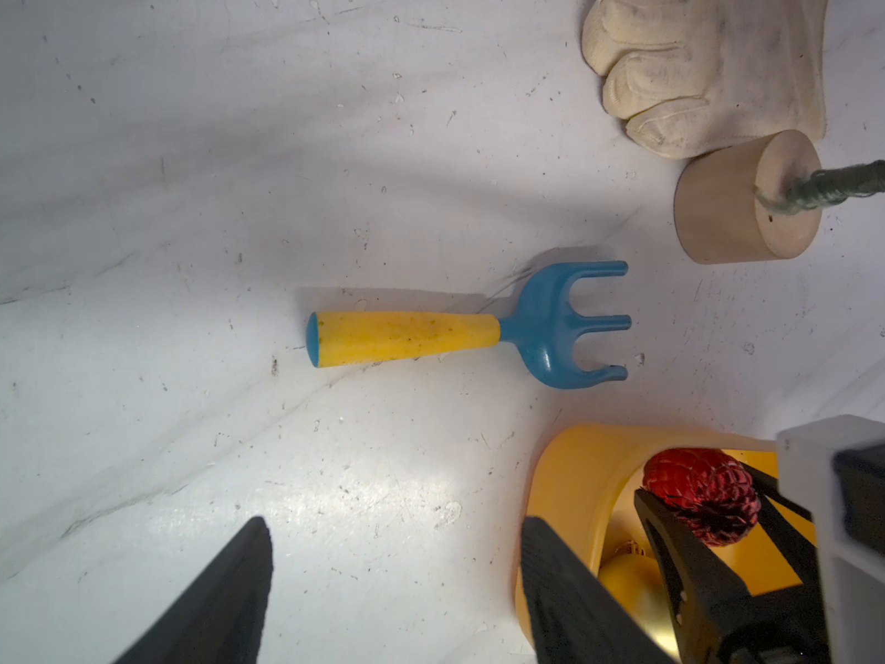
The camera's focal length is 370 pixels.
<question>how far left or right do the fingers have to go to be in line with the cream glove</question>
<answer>right by 21.4 centimeters</answer>
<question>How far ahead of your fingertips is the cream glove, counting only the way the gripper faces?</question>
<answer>24.4 centimeters</answer>
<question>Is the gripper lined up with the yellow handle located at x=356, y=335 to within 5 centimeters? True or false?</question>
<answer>true</answer>
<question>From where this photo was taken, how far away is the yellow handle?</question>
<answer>17.6 centimeters</answer>
